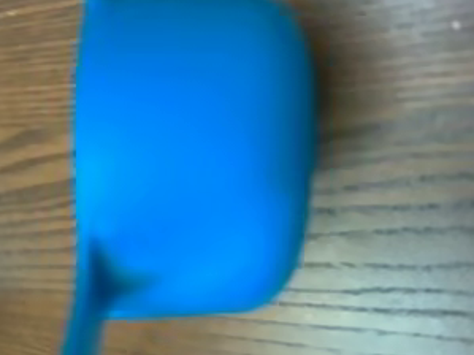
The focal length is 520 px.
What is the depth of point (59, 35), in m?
0.199
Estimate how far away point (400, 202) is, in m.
0.163
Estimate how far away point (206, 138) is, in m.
0.100
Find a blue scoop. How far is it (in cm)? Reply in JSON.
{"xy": [197, 130], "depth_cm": 10.0}
